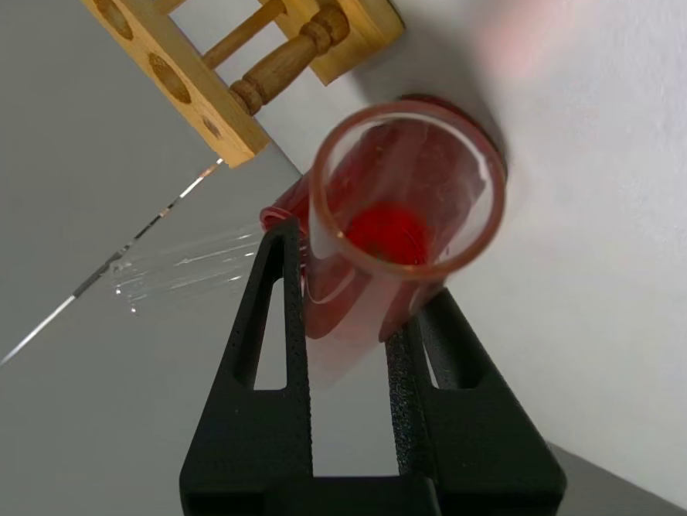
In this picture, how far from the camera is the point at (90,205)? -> 35.2 centimetres
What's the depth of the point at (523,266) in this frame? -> 28.9 centimetres
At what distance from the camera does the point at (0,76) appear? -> 32.0 centimetres
